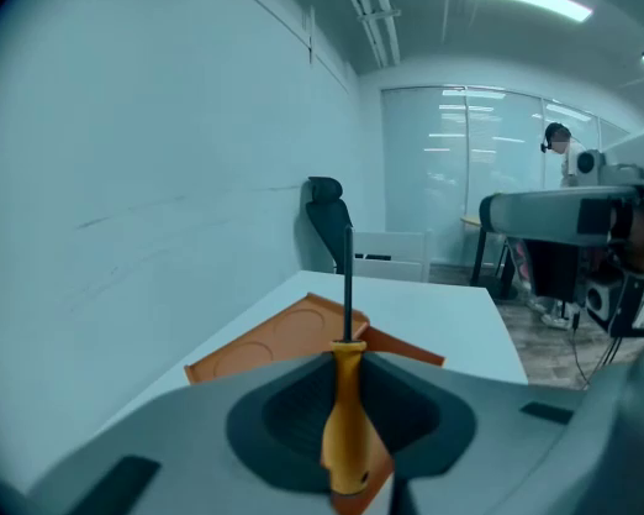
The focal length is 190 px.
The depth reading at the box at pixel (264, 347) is 25 cm.
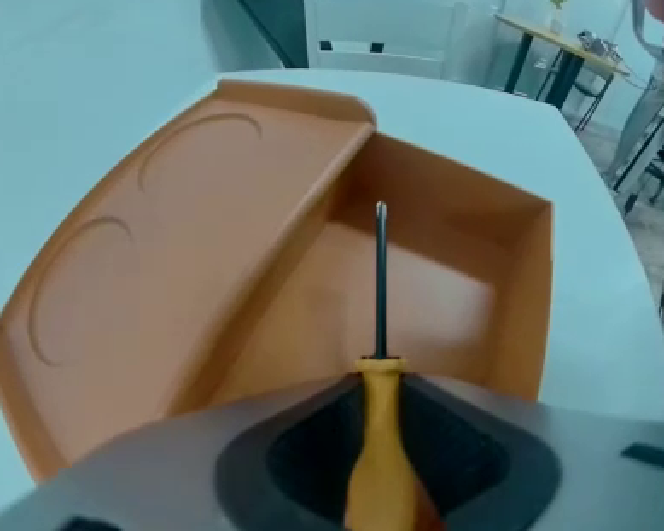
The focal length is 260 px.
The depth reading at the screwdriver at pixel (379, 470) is 10 cm.
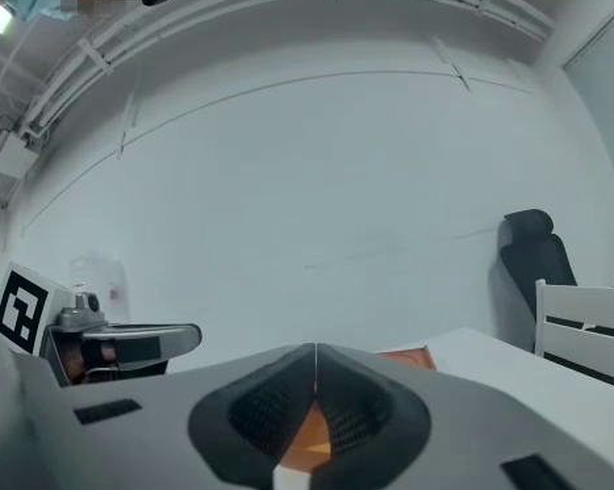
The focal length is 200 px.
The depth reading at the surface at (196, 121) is 105 cm.
